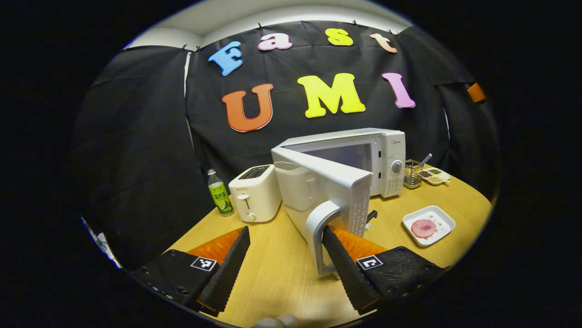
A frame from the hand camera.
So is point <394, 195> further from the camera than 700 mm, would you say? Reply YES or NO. NO
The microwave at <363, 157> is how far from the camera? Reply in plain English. Estimated at 446 mm.
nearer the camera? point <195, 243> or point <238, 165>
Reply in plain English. It's point <195, 243>.
